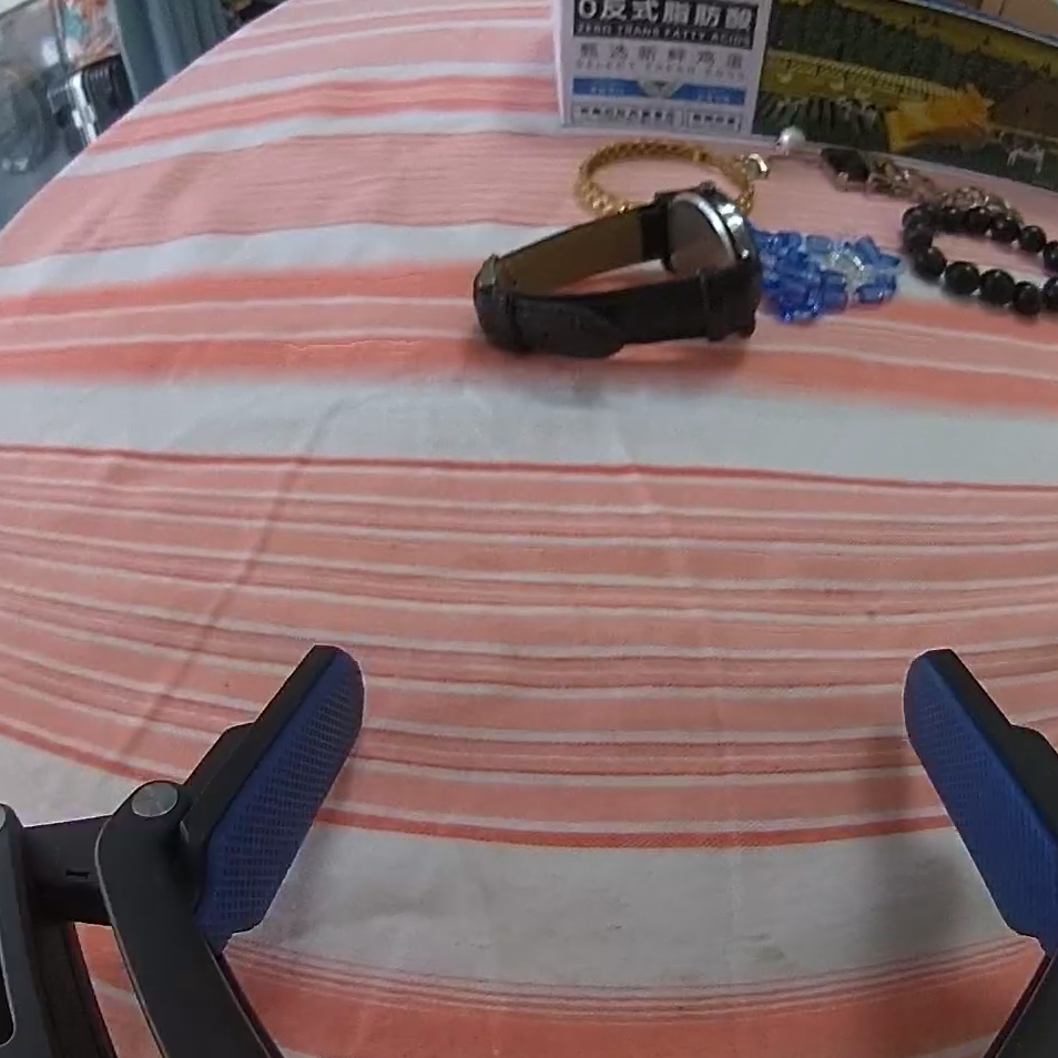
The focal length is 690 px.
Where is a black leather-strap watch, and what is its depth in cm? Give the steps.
Location: (693, 232)
Opposite edges: (473, 296), (756, 255)
Size in pixels = √((756 - 473)² + (296 - 255)²) = 286 px
Actual size ≈ 7.2 cm
Depth = focal length · actual size / size in pixels = 690 · 7.2 / 286 = 17.4 cm
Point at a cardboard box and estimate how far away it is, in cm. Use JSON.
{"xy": [719, 22], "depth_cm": 24.1}
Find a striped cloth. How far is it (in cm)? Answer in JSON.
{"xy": [632, 887], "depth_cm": 9.6}
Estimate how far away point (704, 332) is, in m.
0.170
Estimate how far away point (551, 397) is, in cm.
16.7
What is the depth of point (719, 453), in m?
0.159
